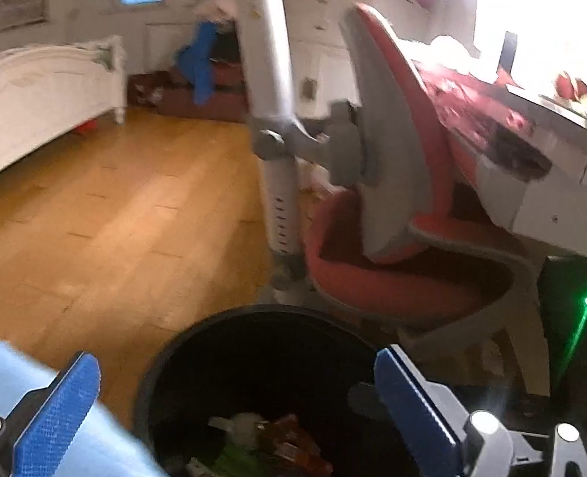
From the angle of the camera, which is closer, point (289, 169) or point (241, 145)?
point (289, 169)

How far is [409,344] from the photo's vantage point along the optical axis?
1.739 ft

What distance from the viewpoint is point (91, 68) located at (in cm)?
180.6

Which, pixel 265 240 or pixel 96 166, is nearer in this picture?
pixel 265 240

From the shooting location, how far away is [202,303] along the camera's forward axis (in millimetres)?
973

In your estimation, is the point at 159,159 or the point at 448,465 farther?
the point at 159,159

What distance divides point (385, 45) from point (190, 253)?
958 mm

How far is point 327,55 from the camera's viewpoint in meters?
1.97

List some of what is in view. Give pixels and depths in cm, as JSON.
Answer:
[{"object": "black trash bin", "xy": [155, 387], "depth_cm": 28.2}]

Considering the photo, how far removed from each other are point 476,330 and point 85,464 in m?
0.54

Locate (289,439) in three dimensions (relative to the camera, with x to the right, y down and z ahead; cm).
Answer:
(0.3, 29.6, 45.1)

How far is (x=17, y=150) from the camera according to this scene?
52.17 inches

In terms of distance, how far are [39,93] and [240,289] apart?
1.57 m

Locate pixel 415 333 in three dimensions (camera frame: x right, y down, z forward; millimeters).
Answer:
(210, 154, 541)

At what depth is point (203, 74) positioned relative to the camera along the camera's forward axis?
7.282 ft

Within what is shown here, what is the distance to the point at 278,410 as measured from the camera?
481mm

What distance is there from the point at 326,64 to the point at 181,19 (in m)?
1.70

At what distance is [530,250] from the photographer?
0.39 meters
